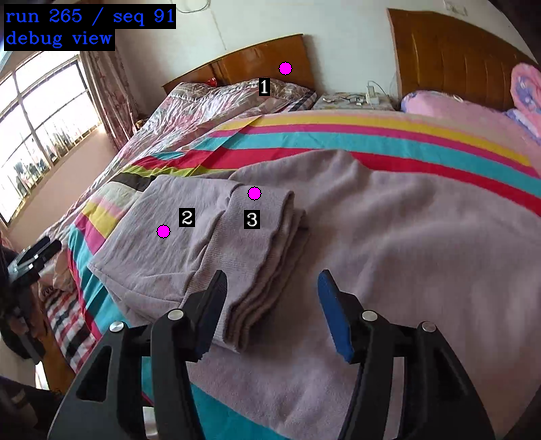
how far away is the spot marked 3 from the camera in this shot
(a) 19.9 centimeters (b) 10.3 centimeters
(a)

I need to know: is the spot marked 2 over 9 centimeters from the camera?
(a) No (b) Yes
(b)

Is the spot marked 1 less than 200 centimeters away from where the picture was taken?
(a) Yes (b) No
(a)

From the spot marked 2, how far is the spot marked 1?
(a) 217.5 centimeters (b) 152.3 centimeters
(b)

